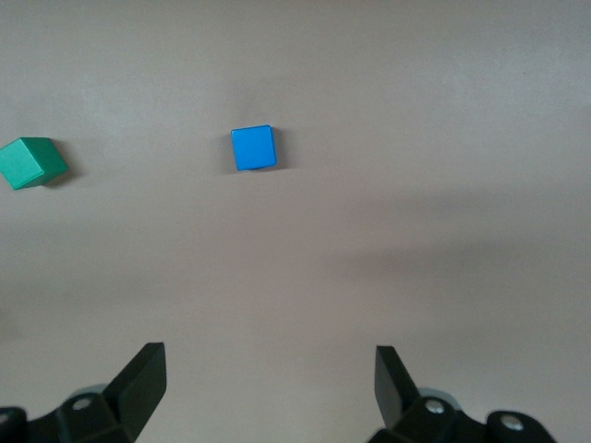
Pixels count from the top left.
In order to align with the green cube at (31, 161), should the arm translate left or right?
left

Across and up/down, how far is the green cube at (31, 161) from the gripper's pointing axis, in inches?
left 12.2 in / up 4.1 in

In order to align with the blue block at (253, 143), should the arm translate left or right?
left

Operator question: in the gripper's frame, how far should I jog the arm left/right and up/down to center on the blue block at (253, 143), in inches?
left 1.6 in / up 4.9 in

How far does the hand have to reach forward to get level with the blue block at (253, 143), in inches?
11.3 in

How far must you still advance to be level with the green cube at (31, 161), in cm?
28.2 cm

